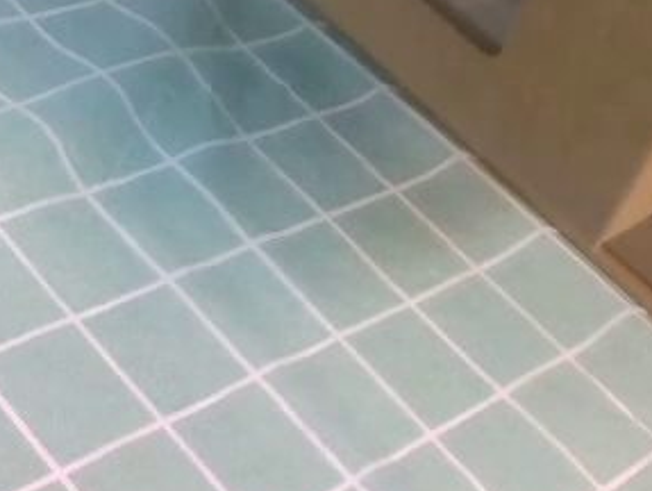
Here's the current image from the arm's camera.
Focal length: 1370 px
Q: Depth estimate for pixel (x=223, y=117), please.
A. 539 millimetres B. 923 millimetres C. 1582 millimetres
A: A
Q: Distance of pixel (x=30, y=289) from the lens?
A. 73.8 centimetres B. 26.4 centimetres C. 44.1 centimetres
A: C
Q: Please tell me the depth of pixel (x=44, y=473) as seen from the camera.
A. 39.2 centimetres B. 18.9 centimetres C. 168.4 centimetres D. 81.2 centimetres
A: A
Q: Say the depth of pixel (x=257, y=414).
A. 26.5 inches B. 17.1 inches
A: B
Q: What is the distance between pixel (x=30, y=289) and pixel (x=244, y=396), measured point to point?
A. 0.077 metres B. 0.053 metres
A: A
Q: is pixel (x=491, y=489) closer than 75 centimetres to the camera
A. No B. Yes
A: B
